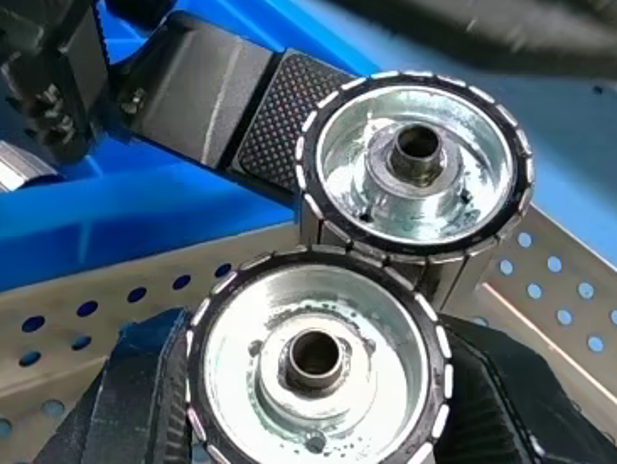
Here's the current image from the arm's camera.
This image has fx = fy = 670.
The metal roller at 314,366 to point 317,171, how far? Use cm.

around 3 centimetres

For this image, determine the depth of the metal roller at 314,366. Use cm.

around 8 centimetres

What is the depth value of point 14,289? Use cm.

around 17 centimetres

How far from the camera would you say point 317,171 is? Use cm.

around 10 centimetres

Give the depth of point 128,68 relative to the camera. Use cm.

around 12 centimetres

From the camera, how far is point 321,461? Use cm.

around 8 centimetres

